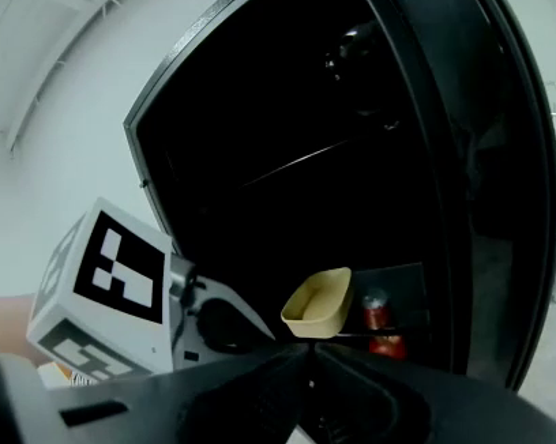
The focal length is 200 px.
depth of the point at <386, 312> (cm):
36.0
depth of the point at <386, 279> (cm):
42.0
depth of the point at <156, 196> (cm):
27.5
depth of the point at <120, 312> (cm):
8.5
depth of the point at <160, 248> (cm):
13.5
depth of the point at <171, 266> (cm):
13.7
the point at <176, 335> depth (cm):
12.9
